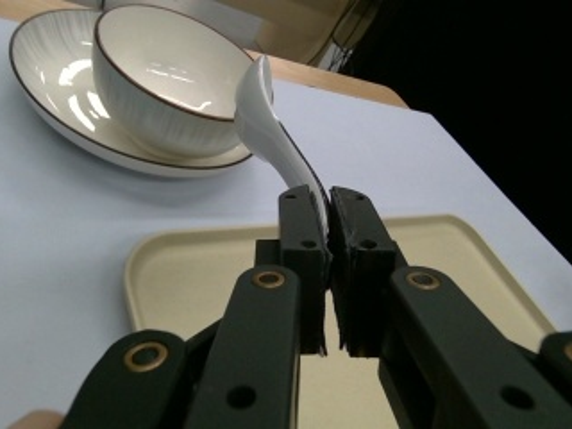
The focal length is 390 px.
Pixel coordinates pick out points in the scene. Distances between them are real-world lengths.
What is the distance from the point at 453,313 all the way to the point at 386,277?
0.019 metres

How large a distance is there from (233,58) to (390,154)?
266 mm

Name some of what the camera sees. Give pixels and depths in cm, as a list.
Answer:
- bowl [163, 81]: 28.2 cm

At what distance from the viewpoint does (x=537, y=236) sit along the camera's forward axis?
1.787ft

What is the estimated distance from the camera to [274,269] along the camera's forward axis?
0.076m

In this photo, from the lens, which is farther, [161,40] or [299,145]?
[299,145]

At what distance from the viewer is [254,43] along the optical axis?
2.336 metres

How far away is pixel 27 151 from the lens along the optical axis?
0.230 meters

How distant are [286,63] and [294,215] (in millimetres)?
532

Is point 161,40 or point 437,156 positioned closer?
point 161,40

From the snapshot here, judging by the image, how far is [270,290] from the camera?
0.070 meters

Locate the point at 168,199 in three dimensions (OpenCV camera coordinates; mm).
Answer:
(-79, -10, 260)

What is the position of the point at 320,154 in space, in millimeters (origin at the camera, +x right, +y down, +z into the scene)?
(36, -62, 405)

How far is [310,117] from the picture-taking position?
448 millimetres

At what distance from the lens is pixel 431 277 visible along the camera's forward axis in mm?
75

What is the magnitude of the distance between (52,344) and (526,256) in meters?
0.517

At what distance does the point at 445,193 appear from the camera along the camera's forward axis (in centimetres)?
49.4

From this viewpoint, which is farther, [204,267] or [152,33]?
[152,33]
